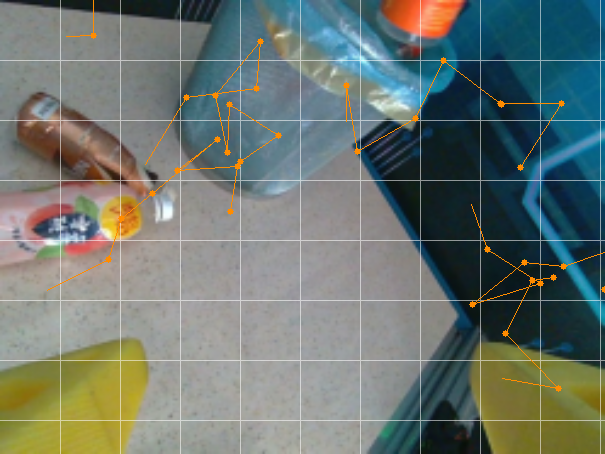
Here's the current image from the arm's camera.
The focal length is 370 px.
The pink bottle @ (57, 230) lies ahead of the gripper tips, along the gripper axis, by 8.3 inches.
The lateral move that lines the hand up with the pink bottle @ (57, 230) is 8.6 inches left.
